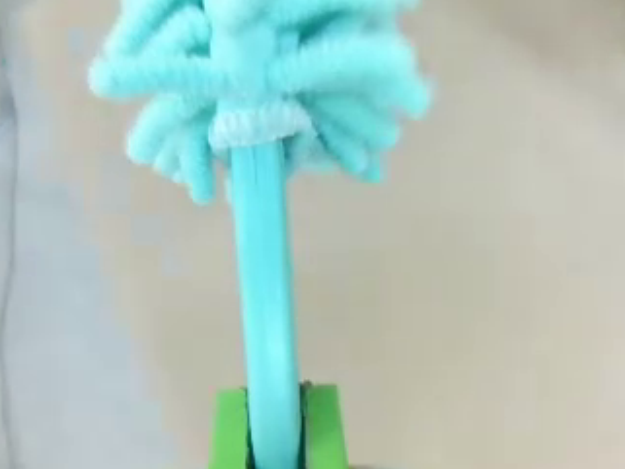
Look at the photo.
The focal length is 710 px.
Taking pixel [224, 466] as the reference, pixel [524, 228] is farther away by eleven inches.
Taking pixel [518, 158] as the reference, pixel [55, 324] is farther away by forty-two inches.
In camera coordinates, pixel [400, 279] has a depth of seventeen inches.
